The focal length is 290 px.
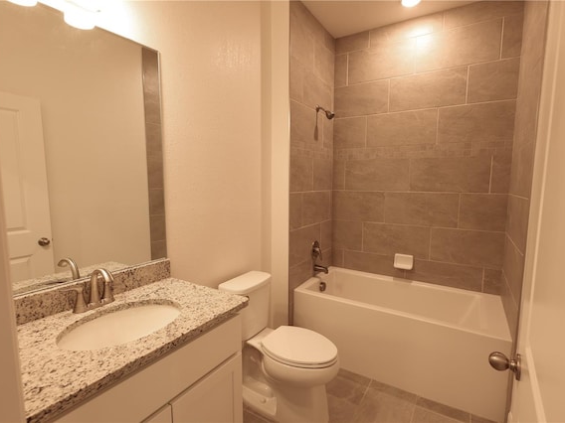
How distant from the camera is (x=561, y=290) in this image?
0.46 m

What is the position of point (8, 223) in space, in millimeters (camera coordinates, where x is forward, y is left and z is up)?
(998, 931, -42)

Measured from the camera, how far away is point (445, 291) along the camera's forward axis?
2312mm

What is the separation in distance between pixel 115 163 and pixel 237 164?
731mm

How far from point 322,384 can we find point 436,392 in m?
0.85

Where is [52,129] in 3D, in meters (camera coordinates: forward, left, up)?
(1.11, 0.87, 0.31)

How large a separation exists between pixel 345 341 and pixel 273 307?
0.60 m

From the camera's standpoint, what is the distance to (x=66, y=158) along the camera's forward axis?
1149 millimetres

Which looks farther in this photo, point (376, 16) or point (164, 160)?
point (376, 16)

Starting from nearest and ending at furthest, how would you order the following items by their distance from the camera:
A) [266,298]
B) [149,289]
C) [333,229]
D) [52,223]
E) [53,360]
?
1. [53,360]
2. [52,223]
3. [149,289]
4. [266,298]
5. [333,229]

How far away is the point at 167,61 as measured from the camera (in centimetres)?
143

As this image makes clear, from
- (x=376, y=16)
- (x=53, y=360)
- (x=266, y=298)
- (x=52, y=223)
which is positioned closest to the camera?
(x=53, y=360)

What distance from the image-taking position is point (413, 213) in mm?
2443

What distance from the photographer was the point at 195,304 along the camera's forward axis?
120 cm

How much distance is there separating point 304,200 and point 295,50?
1124 millimetres

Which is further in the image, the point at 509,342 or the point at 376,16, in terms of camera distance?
the point at 376,16

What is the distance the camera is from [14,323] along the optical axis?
30 centimetres

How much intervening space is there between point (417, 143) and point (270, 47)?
1400 mm

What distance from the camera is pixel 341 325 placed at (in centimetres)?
212

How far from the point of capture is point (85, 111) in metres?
1.20

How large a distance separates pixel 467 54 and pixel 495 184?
3.31 feet

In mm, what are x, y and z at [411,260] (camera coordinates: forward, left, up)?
(2472, -1128, -431)

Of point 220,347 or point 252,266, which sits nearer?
point 220,347
